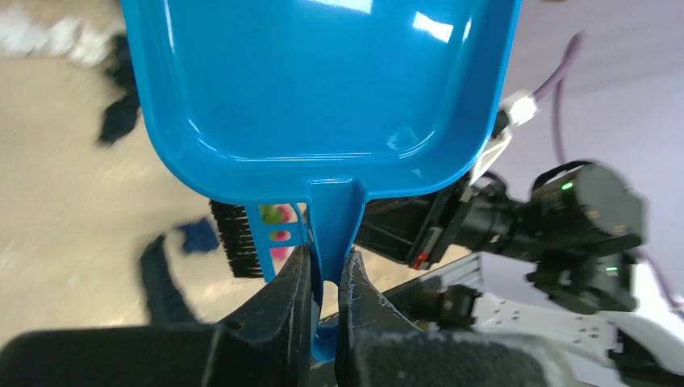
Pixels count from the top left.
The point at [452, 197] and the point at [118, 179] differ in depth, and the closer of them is the point at [452, 197].
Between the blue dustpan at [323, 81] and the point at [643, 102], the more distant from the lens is the point at [643, 102].
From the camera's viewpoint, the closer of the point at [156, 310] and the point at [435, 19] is the point at [435, 19].
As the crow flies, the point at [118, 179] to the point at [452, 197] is 0.344 m.
